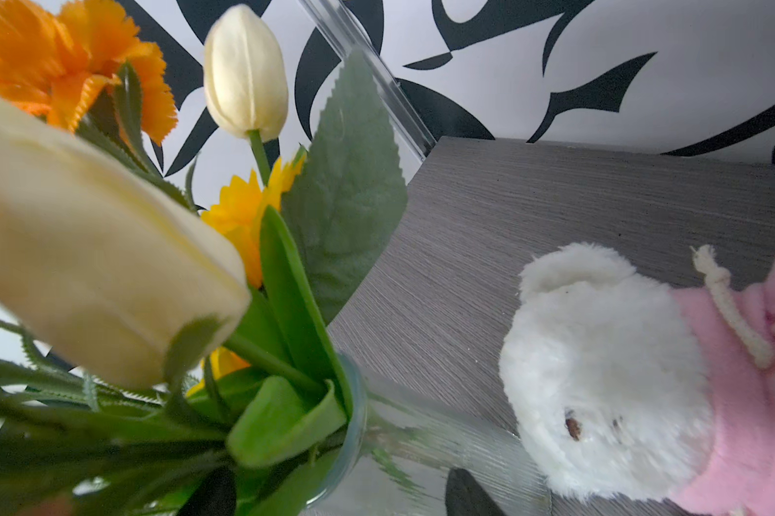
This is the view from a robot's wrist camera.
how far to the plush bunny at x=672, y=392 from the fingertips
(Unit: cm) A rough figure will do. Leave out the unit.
15
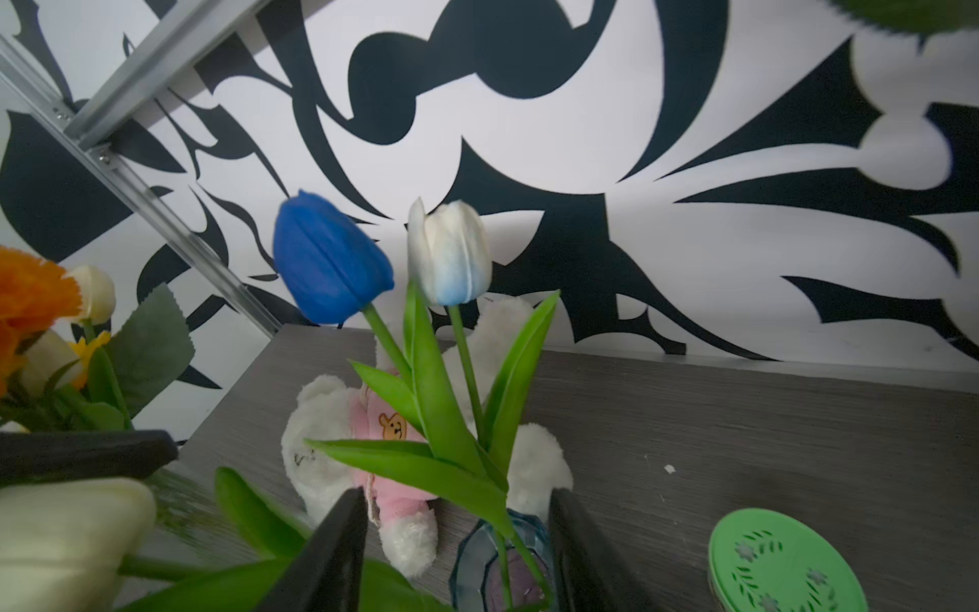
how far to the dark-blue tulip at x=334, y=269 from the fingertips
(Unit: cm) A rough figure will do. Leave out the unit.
8
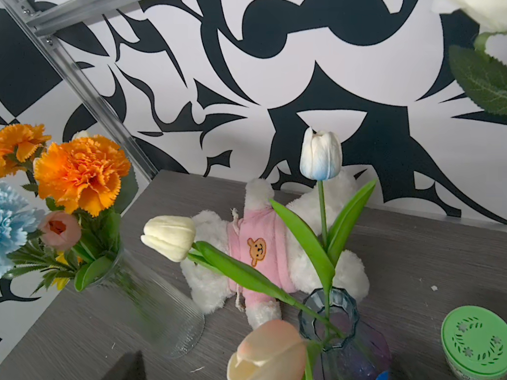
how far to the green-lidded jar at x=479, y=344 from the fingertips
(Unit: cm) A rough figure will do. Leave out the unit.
34
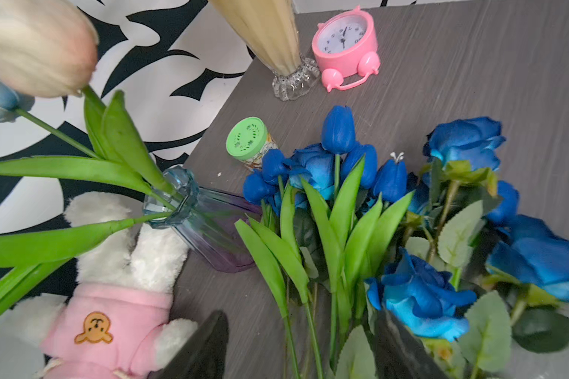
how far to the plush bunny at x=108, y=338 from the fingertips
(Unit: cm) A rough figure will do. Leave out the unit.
31
